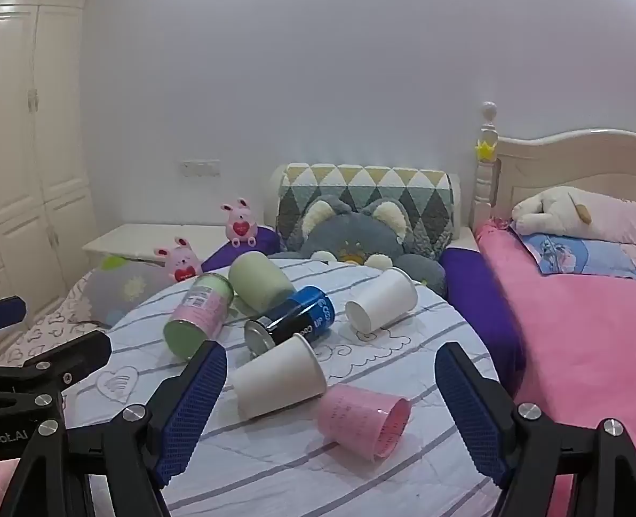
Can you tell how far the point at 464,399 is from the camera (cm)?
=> 8.9 cm.
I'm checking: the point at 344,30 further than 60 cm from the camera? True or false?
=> True.
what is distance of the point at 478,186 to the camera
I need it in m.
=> 1.160 m.
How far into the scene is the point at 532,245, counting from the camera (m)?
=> 0.933 m.
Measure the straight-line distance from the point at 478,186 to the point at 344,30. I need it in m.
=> 0.808 m.
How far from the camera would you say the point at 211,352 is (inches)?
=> 4.2 in.
